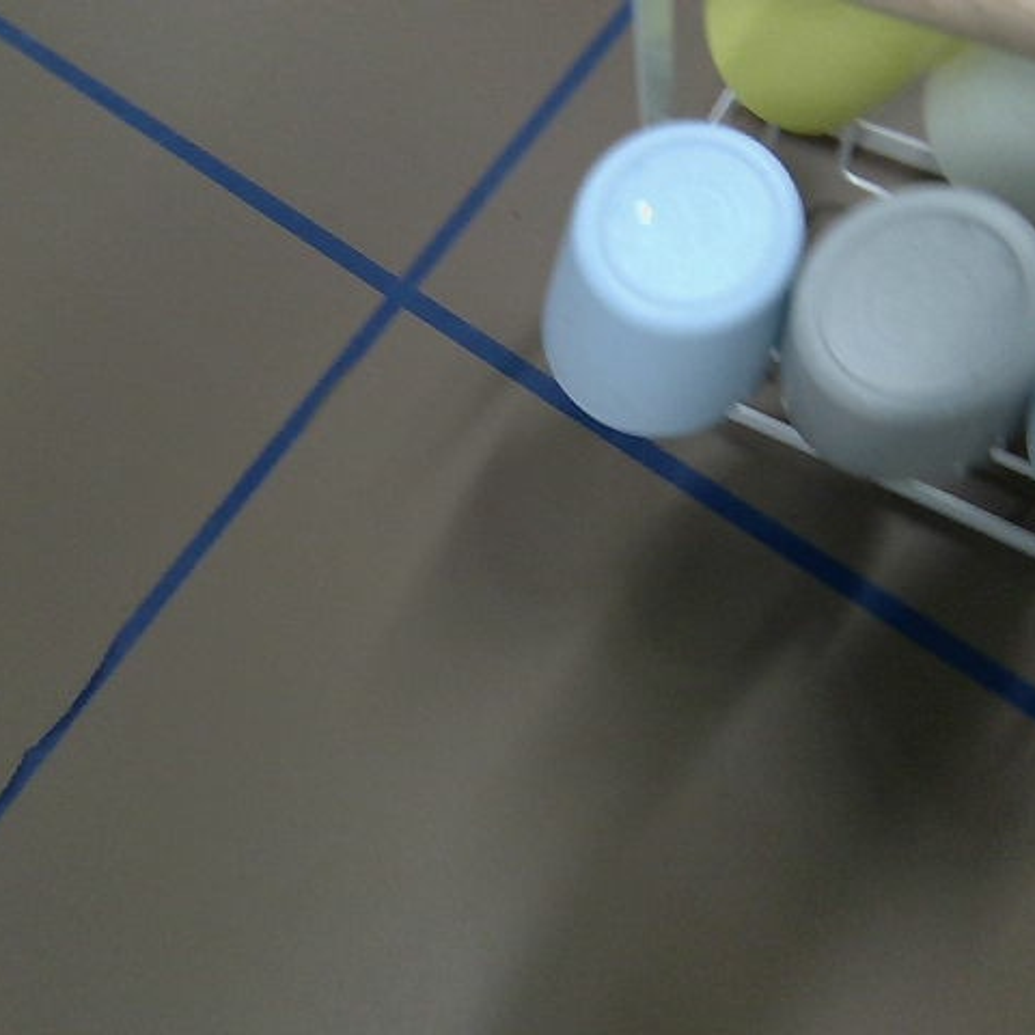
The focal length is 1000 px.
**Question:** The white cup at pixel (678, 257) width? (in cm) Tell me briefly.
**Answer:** The white cup at pixel (678, 257) measures 5.9 cm across.

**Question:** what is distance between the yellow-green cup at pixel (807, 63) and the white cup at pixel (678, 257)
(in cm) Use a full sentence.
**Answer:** The distance separating the yellow-green cup at pixel (807, 63) and the white cup at pixel (678, 257) is roughly 9.6 cm.

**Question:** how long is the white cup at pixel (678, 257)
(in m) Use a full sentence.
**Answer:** From one end to the other, the white cup at pixel (678, 257) is roughly 0.090 m.

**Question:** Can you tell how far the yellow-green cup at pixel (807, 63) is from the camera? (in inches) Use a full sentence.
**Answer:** The yellow-green cup at pixel (807, 63) is at a depth of 11.7 in.

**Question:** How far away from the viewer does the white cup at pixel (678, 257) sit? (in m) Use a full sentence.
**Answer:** Looking through the camera, the white cup at pixel (678, 257) is about 0.251 m away.

